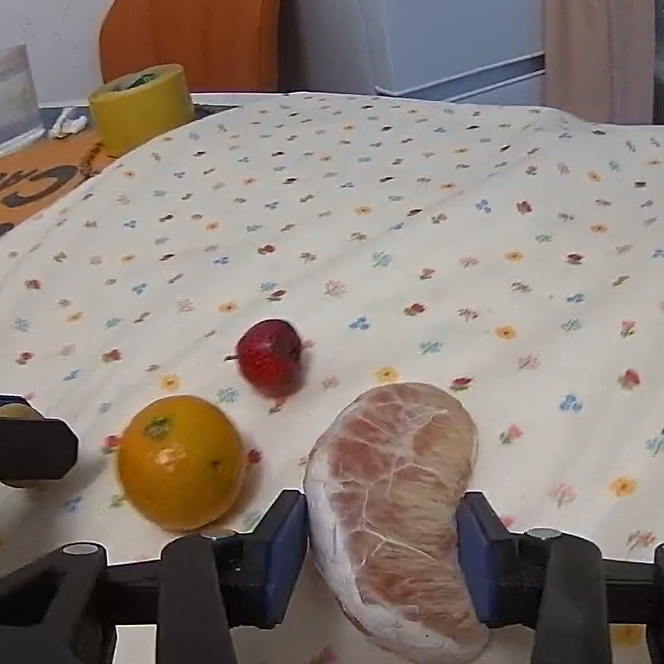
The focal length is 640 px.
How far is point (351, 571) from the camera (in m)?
0.122
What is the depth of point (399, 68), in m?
0.868
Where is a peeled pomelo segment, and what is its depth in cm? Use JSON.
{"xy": [389, 471], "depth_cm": 14.4}
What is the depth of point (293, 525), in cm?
12.4
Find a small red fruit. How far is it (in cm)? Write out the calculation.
Location: (271, 345)
Edges: (269, 319), (269, 396)
Size in the image = 396 - 319 = 77 px
Actual size ≈ 2.6 cm
Depth = focal length × actual size / size in the image = 640 × 2.6 / 77 = 21.6 cm
